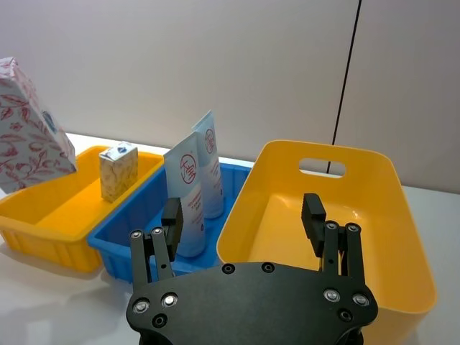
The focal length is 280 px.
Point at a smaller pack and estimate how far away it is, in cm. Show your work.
Position in the image: (118, 170)
Edge pixels: (99, 172), (137, 172)
Size in the image = 137 − 99 = 38 px
True size ≈ 6.5 cm
Distance = focal length × true size / size in the image = 280 × 6.5 / 38 = 47.9 cm
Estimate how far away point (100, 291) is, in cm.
35.3
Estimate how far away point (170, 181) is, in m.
0.329
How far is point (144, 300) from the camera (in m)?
0.113
